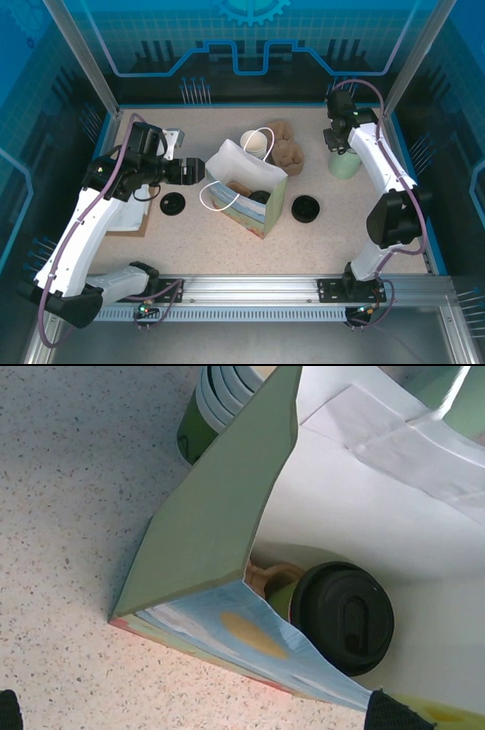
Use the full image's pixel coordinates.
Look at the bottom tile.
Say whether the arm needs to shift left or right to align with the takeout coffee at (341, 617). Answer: Pretty sure it's right.
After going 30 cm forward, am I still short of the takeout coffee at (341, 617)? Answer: nope
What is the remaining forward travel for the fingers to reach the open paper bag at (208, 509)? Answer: Close to 12.3 cm.
